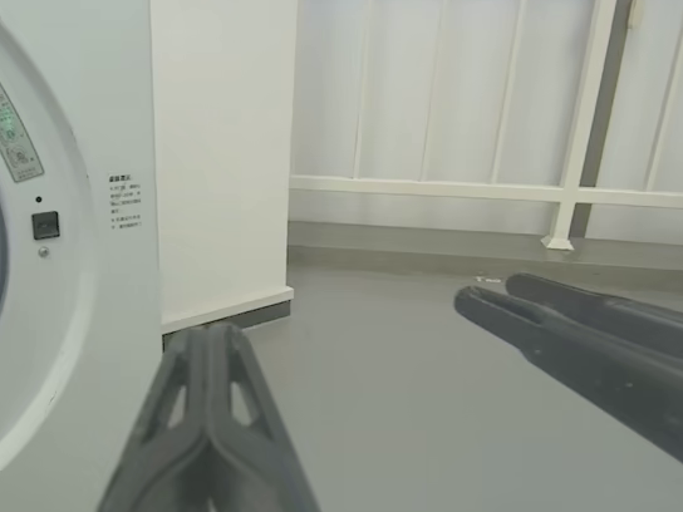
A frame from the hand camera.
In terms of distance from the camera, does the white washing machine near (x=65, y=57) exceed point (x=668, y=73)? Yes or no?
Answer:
no
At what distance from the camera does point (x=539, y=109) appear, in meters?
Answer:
1.829 meters
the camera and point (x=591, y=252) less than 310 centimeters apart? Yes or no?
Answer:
yes
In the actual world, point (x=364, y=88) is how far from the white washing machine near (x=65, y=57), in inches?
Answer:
59.2 inches
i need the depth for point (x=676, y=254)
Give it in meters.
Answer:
1.856 meters
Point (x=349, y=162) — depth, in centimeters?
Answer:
198.0 centimeters
